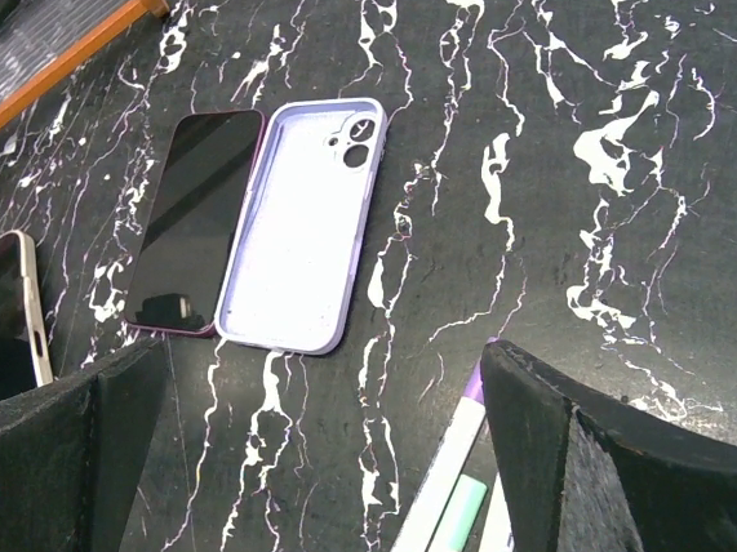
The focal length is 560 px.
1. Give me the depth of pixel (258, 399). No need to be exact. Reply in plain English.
The estimated depth of pixel (258, 399) from the camera is 29 centimeters.
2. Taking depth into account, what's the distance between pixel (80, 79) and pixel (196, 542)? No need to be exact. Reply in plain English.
The direct distance between pixel (80, 79) and pixel (196, 542) works out to 36 centimeters.
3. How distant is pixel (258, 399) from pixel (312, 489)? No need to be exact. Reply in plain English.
Straight-line distance, pixel (312, 489) to pixel (258, 399): 6 centimeters.
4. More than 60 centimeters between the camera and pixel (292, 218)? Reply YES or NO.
NO
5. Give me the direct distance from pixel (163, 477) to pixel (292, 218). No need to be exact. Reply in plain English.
The actual distance between pixel (163, 477) and pixel (292, 218) is close to 16 centimeters.
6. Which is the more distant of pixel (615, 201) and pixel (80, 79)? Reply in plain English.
Between pixel (615, 201) and pixel (80, 79), the one lying at greater depth is pixel (80, 79).
